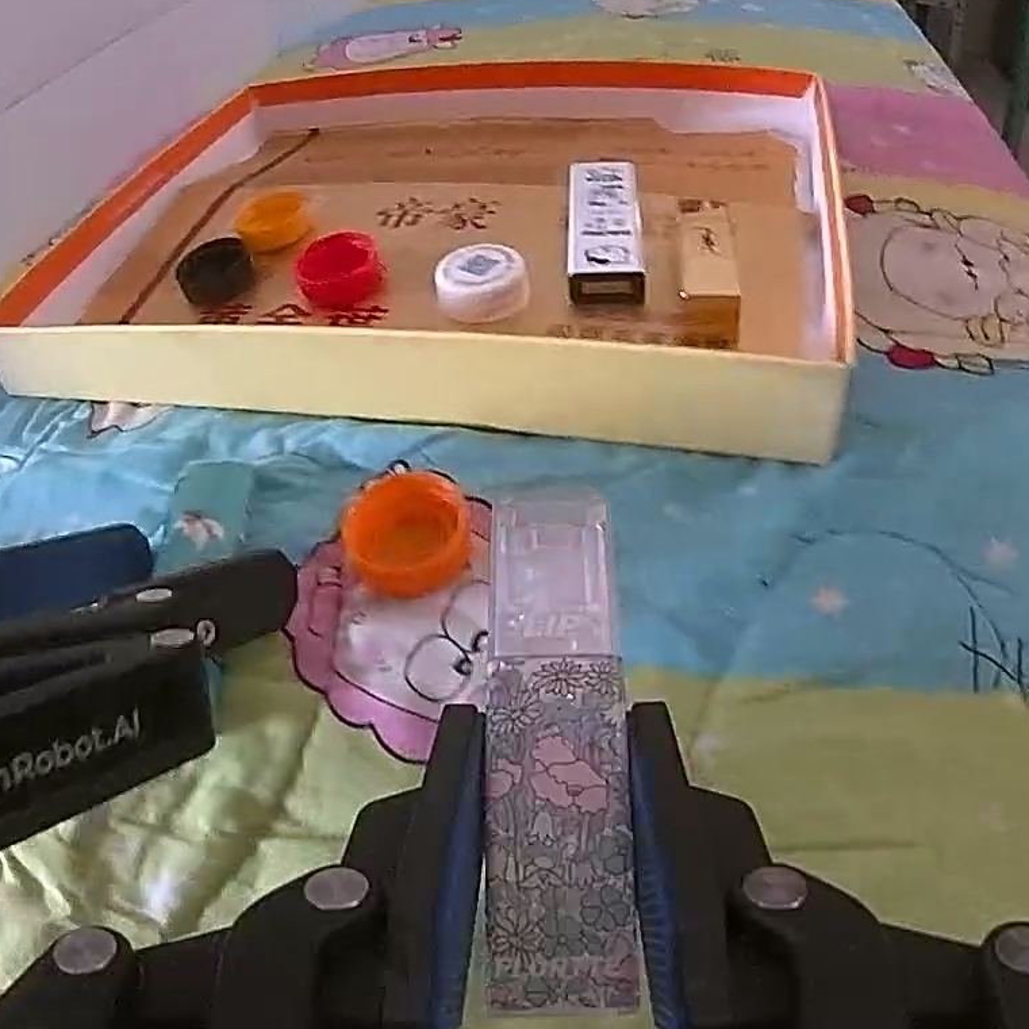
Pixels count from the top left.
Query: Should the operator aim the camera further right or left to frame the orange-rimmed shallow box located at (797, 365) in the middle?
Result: right
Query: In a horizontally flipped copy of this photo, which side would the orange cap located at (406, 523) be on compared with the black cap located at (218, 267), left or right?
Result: left
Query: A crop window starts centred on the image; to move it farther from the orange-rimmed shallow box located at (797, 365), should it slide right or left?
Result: left
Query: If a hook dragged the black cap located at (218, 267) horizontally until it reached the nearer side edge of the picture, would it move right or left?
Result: left
